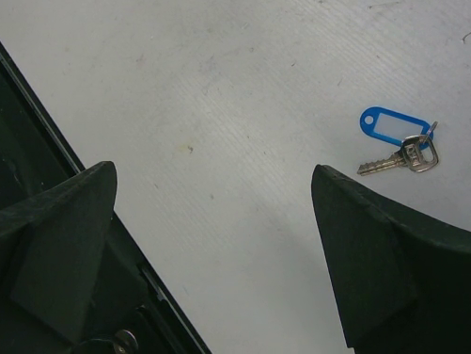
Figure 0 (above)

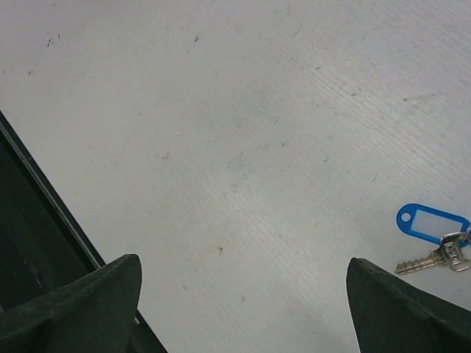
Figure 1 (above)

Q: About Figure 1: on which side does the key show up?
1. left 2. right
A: 2
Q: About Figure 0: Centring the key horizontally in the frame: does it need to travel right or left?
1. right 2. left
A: 2
